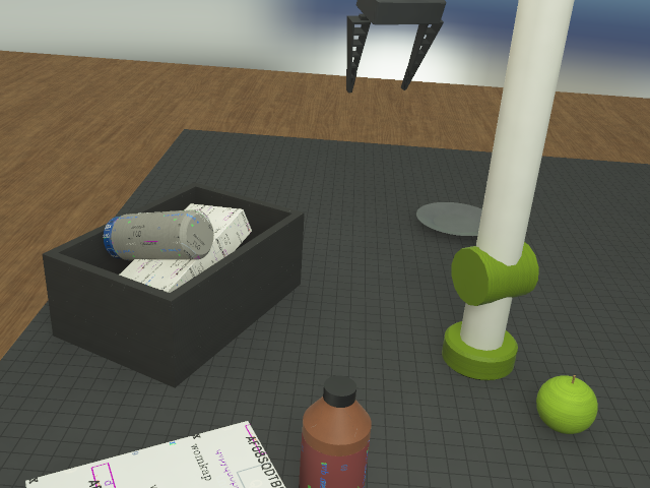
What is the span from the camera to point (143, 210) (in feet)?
3.21

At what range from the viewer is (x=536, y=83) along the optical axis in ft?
2.37

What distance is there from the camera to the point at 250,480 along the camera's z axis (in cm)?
61.3

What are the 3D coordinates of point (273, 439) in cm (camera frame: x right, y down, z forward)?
(-5.6, 21.3, 75.2)

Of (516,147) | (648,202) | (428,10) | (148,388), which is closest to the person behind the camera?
(516,147)

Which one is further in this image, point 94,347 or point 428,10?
point 428,10

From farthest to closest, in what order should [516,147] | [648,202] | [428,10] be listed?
1. [648,202]
2. [428,10]
3. [516,147]

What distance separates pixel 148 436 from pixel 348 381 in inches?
9.92

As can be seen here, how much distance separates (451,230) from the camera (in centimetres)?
126.6

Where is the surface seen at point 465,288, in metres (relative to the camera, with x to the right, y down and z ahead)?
(0.172, 0.054, 0.844)

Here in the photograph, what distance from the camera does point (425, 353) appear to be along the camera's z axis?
3.008 feet

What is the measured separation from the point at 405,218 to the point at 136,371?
25.20 inches

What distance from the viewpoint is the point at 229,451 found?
2.110 feet

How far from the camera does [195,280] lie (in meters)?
0.81

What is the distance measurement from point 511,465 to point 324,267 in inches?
18.42

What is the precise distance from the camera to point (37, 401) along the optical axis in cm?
78.4

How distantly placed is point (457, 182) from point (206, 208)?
71.4 centimetres

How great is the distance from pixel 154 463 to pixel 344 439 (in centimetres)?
17.3

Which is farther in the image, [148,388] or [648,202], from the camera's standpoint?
[648,202]

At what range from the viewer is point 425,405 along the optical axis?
0.82 m

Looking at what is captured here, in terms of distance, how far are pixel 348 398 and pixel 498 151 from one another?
0.33 m

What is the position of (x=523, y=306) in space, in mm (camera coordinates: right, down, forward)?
(300, 94, 1043)

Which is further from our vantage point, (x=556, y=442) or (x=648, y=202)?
(x=648, y=202)
